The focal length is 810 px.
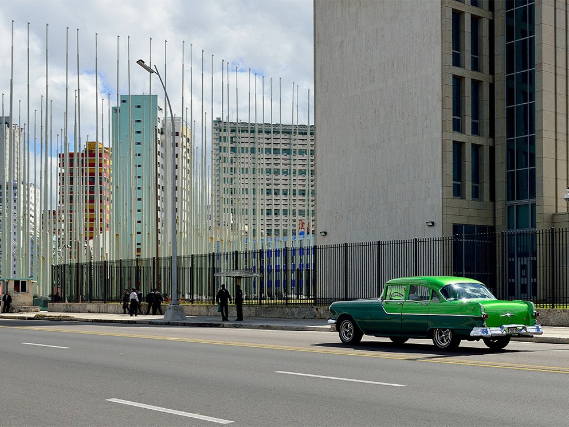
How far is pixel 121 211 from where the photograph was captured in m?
69.0

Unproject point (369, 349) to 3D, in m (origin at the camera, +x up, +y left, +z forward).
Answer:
(-3.05, -1.92, 18.17)

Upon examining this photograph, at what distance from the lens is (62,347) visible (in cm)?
2002

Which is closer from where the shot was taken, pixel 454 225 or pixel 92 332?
pixel 92 332

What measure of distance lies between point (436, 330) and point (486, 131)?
2889 centimetres

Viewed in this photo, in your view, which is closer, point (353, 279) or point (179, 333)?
point (179, 333)

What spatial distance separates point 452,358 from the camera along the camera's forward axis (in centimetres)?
1568

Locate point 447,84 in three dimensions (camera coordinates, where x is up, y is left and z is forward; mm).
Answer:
(6805, -8591, 42678)

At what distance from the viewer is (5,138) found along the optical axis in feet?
251

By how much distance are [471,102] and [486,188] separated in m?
4.77

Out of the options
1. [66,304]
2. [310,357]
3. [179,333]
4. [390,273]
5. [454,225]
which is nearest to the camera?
[310,357]

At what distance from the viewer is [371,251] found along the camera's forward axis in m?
33.6

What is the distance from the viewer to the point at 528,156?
4302cm

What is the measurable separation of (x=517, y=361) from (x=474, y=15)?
33.0m

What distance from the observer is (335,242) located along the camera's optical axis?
49.2 m

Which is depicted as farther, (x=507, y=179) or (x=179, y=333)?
(x=507, y=179)

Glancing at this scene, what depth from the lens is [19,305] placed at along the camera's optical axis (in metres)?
57.7

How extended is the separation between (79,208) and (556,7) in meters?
45.1

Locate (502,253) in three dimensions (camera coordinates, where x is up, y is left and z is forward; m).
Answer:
(-1.64, -8.93, 33.08)

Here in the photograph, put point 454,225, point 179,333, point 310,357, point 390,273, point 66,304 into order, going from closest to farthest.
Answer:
point 310,357 < point 179,333 < point 390,273 < point 454,225 < point 66,304

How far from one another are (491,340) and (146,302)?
96.5ft

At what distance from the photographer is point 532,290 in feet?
124

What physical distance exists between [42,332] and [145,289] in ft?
65.9
